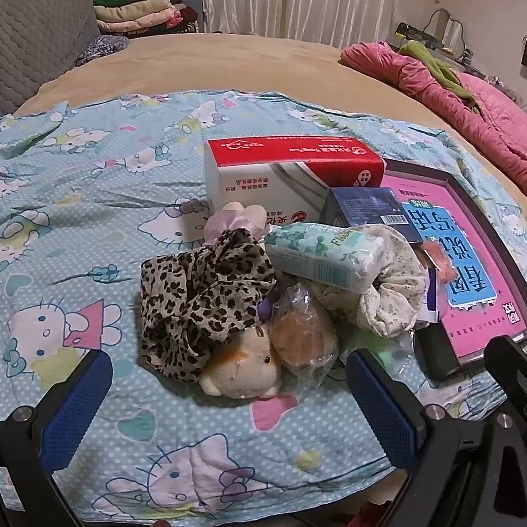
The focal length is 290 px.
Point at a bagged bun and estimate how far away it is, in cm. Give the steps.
Pixel: (299, 330)
Endpoints: (275, 351), (330, 319)
Size in pixels = sqrt((330 - 275)**2 + (351 - 319)**2) = 64 px
Real size ~ 4.2 cm
Depth = focal length * real size / size in pixels = 290 * 4.2 / 64 = 19.0 cm
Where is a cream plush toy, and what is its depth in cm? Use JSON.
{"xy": [248, 363], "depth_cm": 17.5}
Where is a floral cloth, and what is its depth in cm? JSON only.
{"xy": [388, 288], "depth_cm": 19.2}
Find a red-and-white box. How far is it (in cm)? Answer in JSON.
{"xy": [290, 176], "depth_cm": 24.5}
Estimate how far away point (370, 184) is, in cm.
26.3
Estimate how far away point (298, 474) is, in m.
0.17
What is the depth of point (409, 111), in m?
0.65
